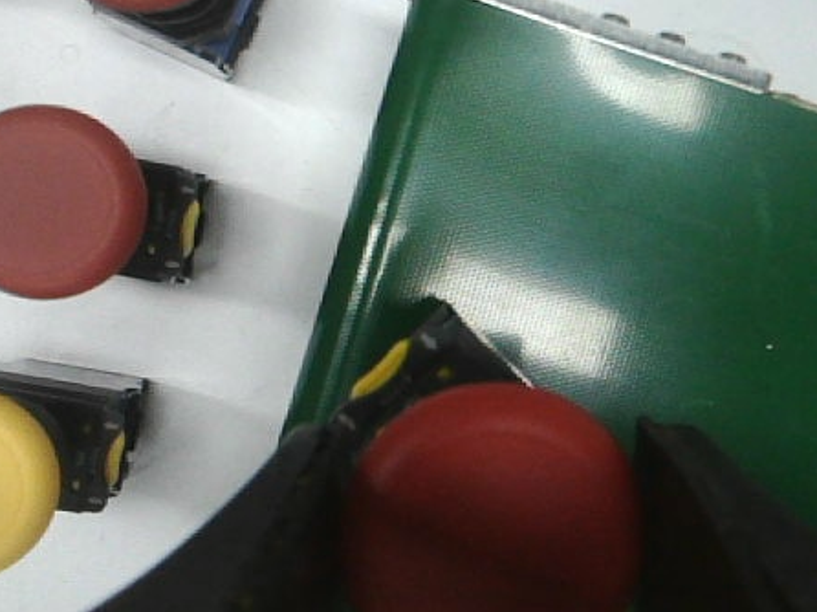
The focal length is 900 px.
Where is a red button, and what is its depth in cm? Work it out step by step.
Pixel: (44, 200)
Endpoints: (43, 107), (43, 297)
Apparent size = 297 - 107 = 190 px
Physical size ~ 3.7 cm
Distance from the camera = focal length * physical size / apparent size = 900 * 3.7 / 190 = 17.5 cm
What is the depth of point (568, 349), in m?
0.193
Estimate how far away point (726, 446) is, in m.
0.198
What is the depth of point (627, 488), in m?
0.114
